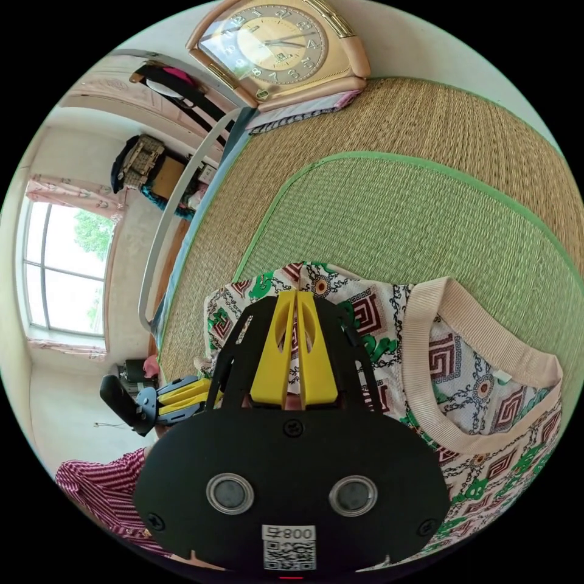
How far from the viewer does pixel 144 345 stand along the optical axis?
244.9cm

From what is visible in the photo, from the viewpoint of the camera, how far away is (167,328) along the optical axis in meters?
0.580

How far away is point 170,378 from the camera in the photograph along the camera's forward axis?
538 millimetres

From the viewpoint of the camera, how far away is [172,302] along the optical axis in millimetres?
570

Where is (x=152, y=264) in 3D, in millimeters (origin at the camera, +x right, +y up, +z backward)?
(-584, 136, -551)

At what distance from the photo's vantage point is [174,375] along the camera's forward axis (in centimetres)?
51.3

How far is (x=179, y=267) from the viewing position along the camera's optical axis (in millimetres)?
570

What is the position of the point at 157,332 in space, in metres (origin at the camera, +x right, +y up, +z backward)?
(-0.661, -0.164, -0.661)

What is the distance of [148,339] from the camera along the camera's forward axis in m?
2.536

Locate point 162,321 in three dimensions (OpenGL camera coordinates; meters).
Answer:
(-0.595, -0.104, -0.632)

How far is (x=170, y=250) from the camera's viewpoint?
225.0 cm

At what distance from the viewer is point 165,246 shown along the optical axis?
6.969 ft
